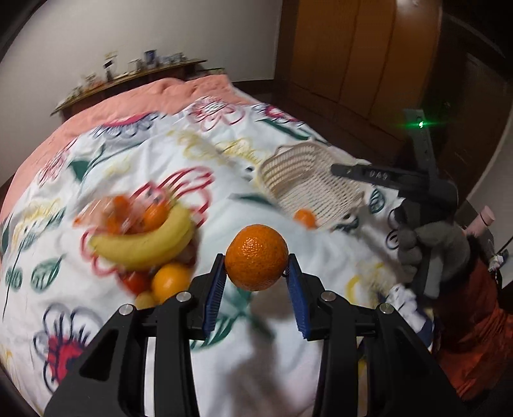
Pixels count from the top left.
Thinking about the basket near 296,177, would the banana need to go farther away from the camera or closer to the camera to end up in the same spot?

Farther.

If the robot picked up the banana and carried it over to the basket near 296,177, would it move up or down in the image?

Up.

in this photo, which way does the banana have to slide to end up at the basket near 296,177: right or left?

Right.

